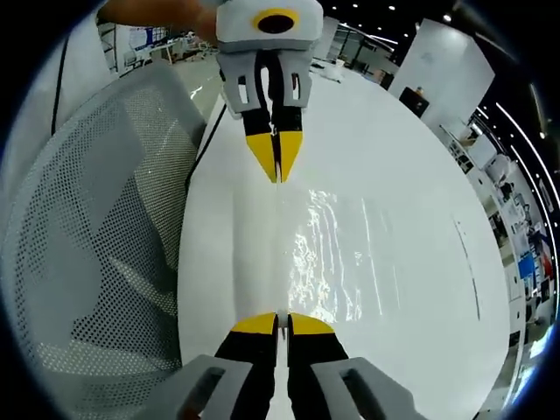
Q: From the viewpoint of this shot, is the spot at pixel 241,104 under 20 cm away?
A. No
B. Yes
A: B.
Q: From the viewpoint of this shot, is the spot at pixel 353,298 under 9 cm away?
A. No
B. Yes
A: A.
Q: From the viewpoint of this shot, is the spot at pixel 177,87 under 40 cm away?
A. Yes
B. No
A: A.
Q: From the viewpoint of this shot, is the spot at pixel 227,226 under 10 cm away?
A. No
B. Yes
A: A.
